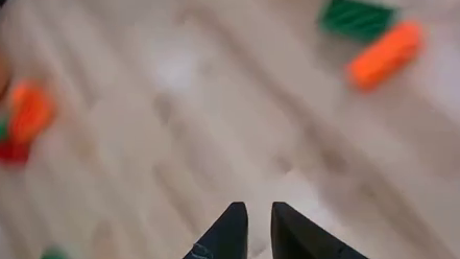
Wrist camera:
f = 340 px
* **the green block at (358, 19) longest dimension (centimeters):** 6.2
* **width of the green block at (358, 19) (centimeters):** 3.4
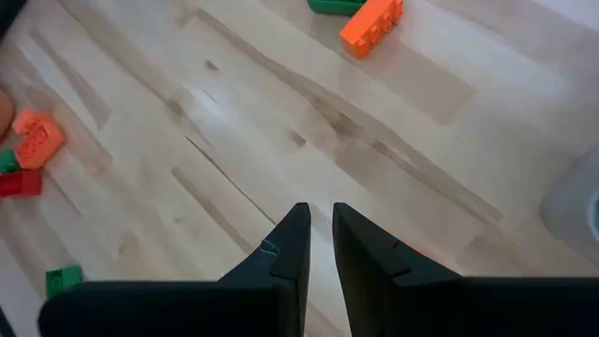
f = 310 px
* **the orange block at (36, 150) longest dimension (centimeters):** 7.3
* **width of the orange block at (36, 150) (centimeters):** 4.1
